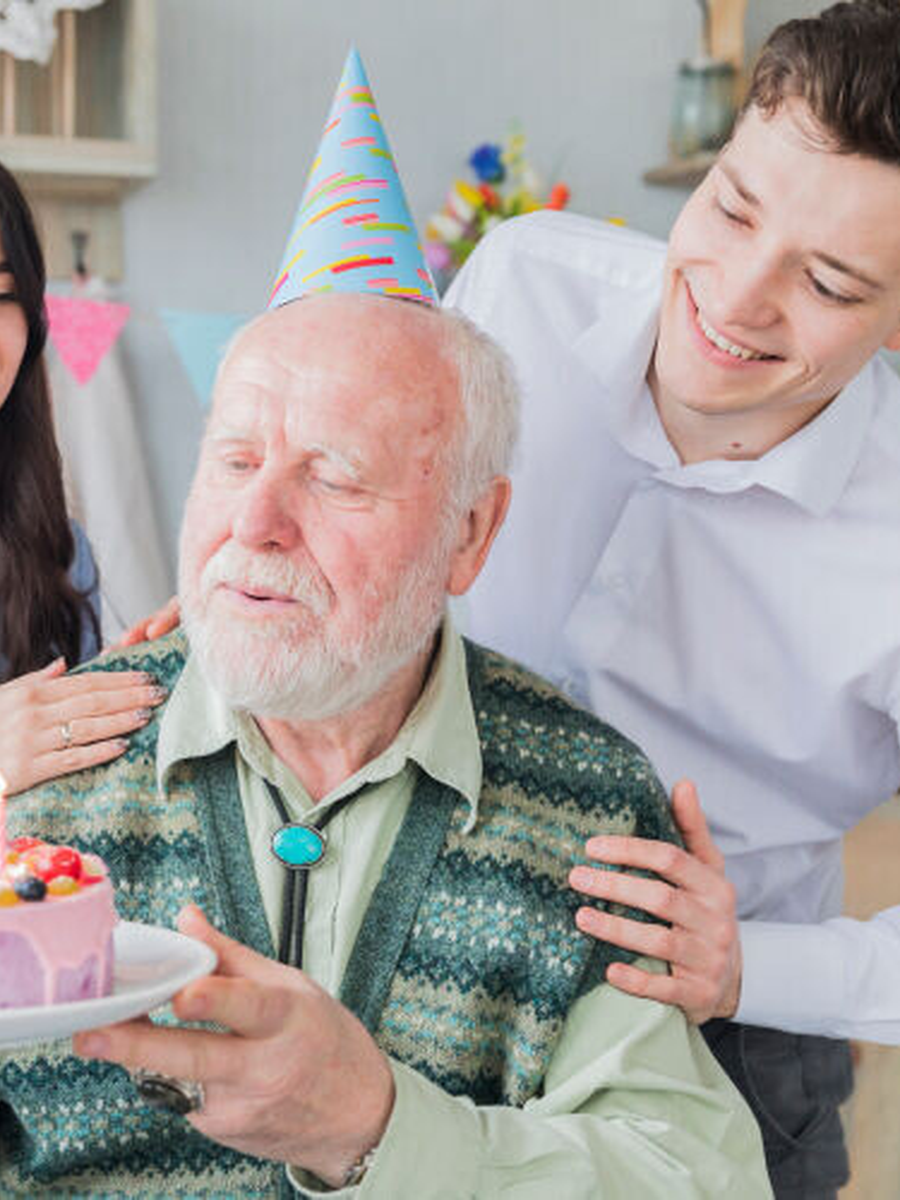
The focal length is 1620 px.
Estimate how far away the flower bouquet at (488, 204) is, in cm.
305.9
